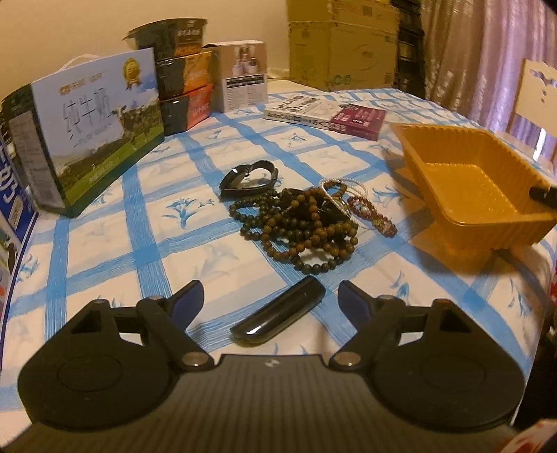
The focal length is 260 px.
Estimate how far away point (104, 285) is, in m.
0.207
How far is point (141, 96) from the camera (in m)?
0.380
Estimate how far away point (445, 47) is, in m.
1.162
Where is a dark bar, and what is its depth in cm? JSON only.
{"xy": [279, 321], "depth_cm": 17.4}
